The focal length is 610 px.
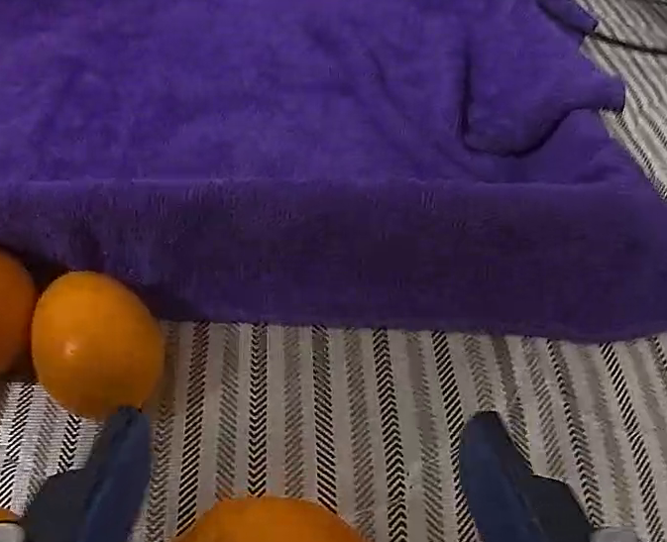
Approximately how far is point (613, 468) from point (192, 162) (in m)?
0.156

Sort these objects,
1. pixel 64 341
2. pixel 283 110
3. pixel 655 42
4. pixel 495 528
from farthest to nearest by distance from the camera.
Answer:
pixel 655 42, pixel 283 110, pixel 64 341, pixel 495 528

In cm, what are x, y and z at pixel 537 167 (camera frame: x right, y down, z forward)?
(6.3, -3.2, 17.9)

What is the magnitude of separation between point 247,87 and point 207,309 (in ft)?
0.340

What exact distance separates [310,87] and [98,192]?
0.360 ft

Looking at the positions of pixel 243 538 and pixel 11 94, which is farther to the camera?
pixel 11 94

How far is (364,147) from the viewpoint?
200 millimetres

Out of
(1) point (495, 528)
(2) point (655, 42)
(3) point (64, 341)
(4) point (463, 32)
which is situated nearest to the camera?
(1) point (495, 528)

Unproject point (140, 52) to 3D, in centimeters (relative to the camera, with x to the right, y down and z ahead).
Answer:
(-8.4, -9.6, 24.5)

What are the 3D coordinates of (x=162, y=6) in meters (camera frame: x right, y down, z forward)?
(-0.084, -0.132, 0.274)

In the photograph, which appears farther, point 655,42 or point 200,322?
point 655,42

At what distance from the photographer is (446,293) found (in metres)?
0.154

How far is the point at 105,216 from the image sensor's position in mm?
142

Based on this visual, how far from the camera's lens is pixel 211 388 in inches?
5.91

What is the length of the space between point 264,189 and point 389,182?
29 millimetres

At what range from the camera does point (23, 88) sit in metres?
0.231

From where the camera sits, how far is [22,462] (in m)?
0.134

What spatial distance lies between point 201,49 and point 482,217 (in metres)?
0.162

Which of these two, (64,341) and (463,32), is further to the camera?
(463,32)

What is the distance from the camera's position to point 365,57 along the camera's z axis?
237 millimetres

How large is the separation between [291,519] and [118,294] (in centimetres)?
6.8

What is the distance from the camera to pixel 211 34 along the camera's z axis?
25.4cm

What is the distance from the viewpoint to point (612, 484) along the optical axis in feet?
0.432
